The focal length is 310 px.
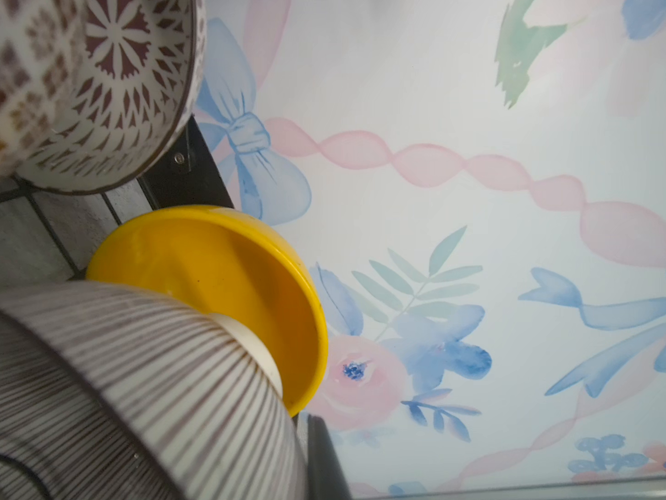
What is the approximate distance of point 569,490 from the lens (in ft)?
1.375

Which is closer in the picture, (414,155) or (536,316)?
(414,155)

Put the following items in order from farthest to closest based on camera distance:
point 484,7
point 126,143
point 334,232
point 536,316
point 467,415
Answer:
point 467,415 > point 536,316 > point 334,232 > point 484,7 > point 126,143

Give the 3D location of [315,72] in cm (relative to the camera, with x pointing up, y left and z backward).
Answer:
(11.4, 1.4, -21.7)

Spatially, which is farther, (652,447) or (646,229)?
(652,447)

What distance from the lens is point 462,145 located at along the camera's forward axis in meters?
0.243

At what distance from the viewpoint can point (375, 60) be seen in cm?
21.6

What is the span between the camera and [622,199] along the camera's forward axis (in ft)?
0.873

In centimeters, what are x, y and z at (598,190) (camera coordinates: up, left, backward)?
(4.1, -19.4, -26.2)

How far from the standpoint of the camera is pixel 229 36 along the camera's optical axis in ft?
0.667

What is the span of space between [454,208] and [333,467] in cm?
23.0

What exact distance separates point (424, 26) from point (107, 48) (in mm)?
183

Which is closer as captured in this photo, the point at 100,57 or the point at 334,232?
the point at 100,57

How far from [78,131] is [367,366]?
31.5 cm

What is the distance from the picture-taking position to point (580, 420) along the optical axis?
37.7 centimetres

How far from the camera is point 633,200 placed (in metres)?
0.267

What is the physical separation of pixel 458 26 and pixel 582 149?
0.123 meters

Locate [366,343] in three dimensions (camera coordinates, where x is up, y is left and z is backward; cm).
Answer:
(-9.3, -3.2, -32.8)

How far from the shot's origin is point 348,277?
291 millimetres

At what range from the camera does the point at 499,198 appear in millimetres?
263

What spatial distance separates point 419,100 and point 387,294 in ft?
0.511

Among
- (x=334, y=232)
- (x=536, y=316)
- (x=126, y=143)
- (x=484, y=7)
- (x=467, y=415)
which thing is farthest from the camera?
(x=467, y=415)

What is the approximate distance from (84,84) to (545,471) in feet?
1.902
